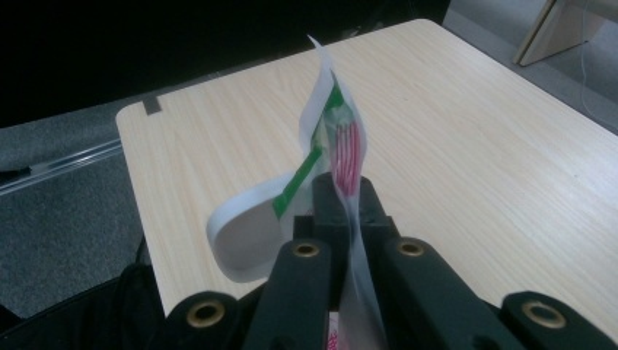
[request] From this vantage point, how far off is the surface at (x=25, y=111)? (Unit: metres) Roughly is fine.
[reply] 1.01
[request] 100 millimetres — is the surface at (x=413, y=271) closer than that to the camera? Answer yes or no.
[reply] yes
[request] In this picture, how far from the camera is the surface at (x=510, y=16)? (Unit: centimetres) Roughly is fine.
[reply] 180
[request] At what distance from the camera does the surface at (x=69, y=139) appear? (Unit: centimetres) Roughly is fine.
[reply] 124
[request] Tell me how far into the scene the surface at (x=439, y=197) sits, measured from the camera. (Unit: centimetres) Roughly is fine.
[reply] 37
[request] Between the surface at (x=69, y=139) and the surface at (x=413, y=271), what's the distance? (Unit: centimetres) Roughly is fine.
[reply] 153
